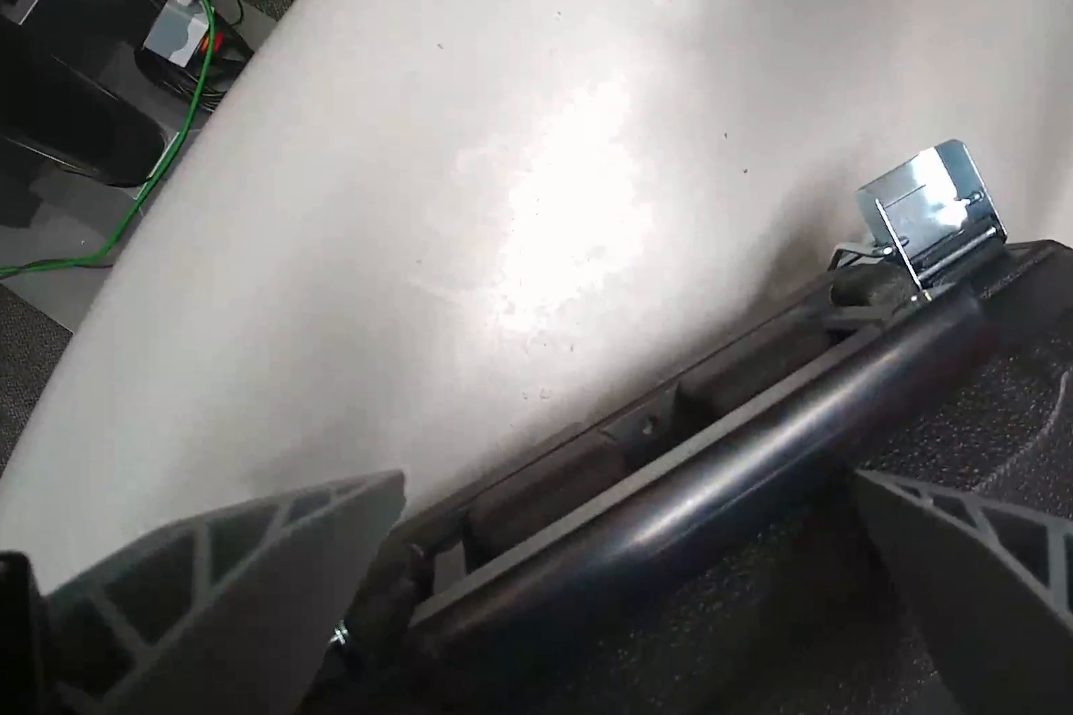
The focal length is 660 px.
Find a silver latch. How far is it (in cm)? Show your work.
Pixel: (927, 209)
Edge pixels: (895, 168), (954, 267)
Span in the image = √((954 − 895)² + (267 − 168)²) = 115 px
True span ≈ 3.1 cm
Depth = focal length × true span ÷ span in the image = 660 × 3.1 ÷ 115 = 17.8 cm
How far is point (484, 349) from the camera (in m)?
0.204
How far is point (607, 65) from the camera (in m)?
0.217
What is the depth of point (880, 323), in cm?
12.1
